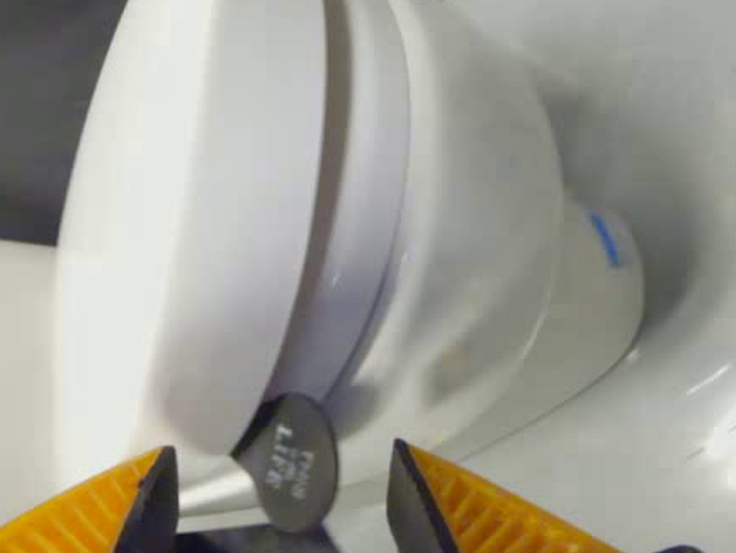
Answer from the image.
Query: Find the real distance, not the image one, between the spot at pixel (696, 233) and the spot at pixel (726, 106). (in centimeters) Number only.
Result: 13.0
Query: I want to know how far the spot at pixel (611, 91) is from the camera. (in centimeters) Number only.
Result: 48.9
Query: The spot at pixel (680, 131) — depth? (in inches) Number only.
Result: 16.8
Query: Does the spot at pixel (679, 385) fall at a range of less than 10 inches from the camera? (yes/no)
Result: no
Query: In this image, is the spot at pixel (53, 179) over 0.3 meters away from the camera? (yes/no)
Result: yes
